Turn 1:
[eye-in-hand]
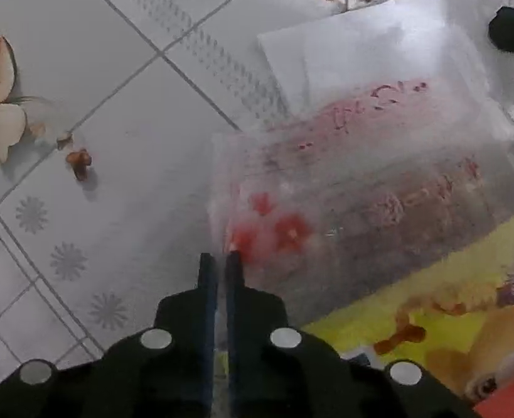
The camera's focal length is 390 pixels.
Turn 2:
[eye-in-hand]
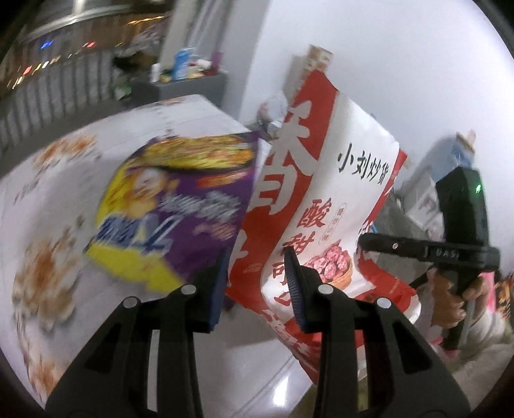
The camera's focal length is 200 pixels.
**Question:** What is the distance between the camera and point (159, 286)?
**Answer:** ~16.1 centimetres

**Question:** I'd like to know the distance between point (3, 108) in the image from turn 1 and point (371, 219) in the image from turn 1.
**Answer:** ~15.6 centimetres

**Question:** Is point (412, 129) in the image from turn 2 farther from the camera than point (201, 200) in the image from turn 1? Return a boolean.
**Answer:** true

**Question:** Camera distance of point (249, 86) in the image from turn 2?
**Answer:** ~125.0 centimetres

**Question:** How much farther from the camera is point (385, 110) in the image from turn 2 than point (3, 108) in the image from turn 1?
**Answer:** 103.8 centimetres

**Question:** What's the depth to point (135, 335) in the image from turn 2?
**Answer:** ~4.6 centimetres

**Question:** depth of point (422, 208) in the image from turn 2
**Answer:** ~113.0 centimetres

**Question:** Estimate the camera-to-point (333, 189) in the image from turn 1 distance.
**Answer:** ~14.1 centimetres

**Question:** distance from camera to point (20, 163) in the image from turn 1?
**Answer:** ~13.3 centimetres

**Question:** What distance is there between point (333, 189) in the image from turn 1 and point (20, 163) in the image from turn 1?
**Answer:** ~12.3 centimetres

